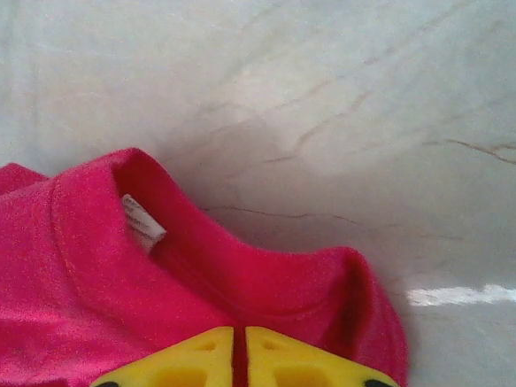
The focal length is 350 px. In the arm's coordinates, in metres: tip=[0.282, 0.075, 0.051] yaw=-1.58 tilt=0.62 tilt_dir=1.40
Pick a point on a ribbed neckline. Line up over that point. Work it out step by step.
Ribbed neckline: at (246, 288)
Going straight down, the gripper lands at: (264, 319)
Error right in the image ≈ -0.007 m
Error up in the image ≈ 0.007 m
Image right, in the arm's axes = (cos(yaw), sin(yaw)) = (cos(-1.58), sin(-1.58)) = (-0.009, -1.000)
Image up, in the arm's axes = (-sin(yaw), cos(yaw)) = (1.000, -0.009)
Move = error right * image right + error up * image up = -0.007 * (-0.009, -1.000) + 0.007 * (1.000, -0.009) = (0.007, 0.007) m
Goal = tip + move = (0.282, 0.075) + (0.007, 0.007) = (0.289, 0.082) m
Distance to move = sqrt(0.007^2 + 0.007^2) = 0.010 m
Lined up before moving (within 0.02 m)? 0.010 < 0.02, so yes
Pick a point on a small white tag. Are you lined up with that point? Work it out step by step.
Small white tag: at (143, 221)
Going straight down, the gripper lands at: (264, 319)
Error right in the image ≈ -0.038 m
Error up in the image ≈ 0.026 m
Image right, in the arm's axes = (cos(yaw), sin(yaw)) = (cos(-1.58), sin(-1.58)) = (-0.009, -1.000)
Image up, in the arm's axes = (-sin(yaw), cos(yaw)) = (1.000, -0.009)
Move = error right * image right + error up * image up = -0.038 * (-0.009, -1.000) + 0.026 * (1.000, -0.009) = (0.026, 0.038) m
Goal = tip + move = (0.282, 0.075) + (0.026, 0.038) = (0.308, 0.113) m
Distance to move = sqrt(0.026^2 + 0.038^2) = 0.046 m
Lined up (within 0.02 m)? 0.046 >= 0.02, so no
